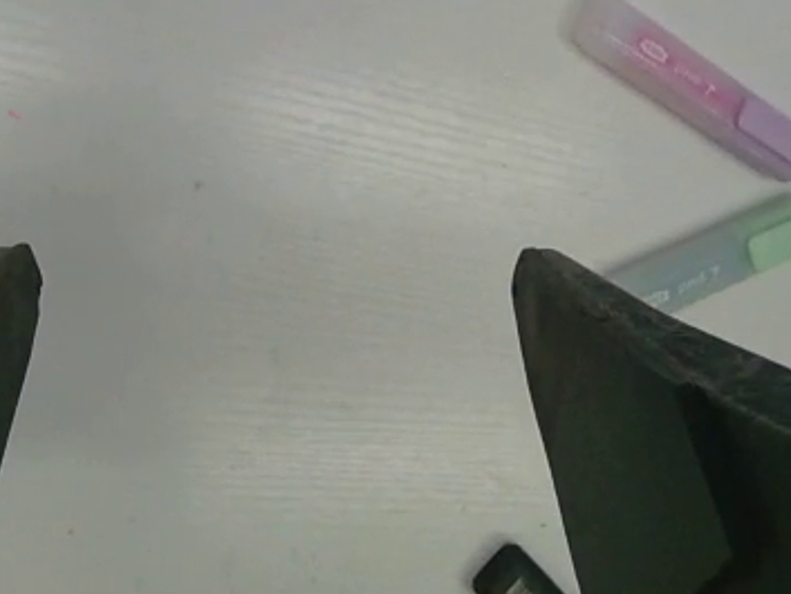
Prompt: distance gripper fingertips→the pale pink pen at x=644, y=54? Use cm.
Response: about 22.6 cm

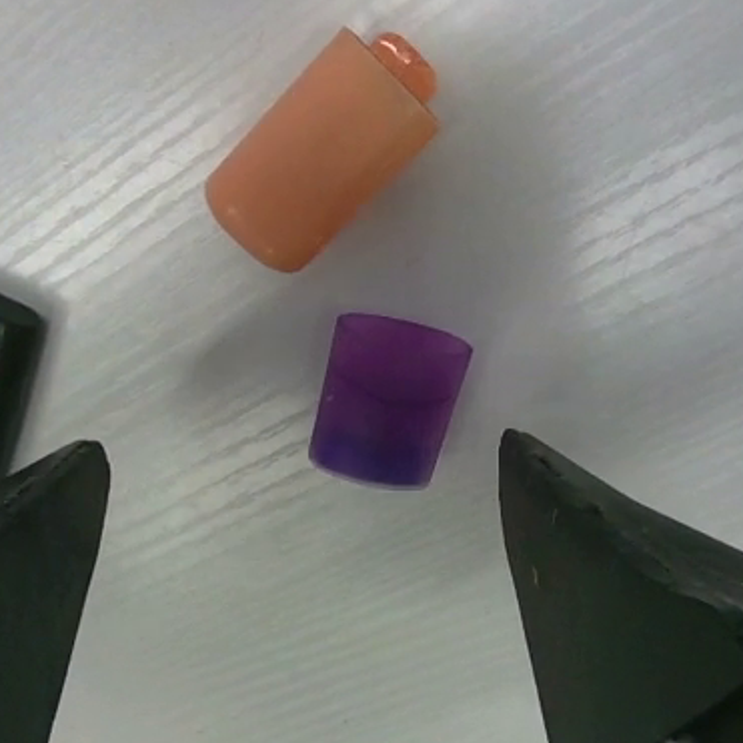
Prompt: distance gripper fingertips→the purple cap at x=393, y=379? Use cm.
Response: about 2.3 cm

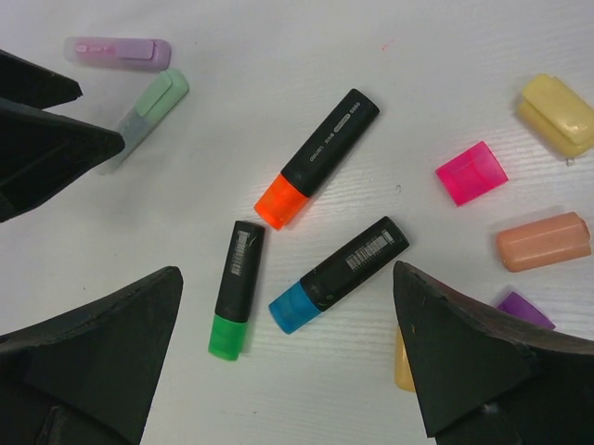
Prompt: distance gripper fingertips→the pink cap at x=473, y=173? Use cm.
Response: about 12.6 cm

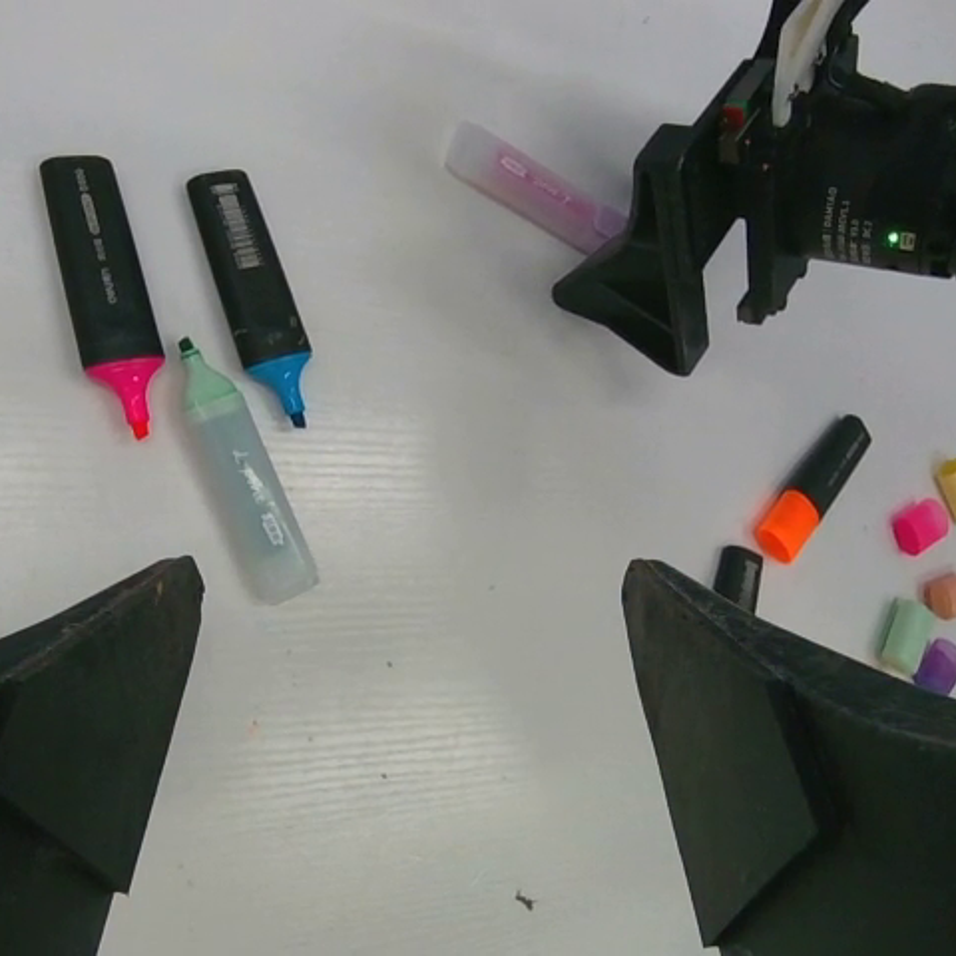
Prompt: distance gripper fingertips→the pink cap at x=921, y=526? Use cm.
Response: about 42.9 cm

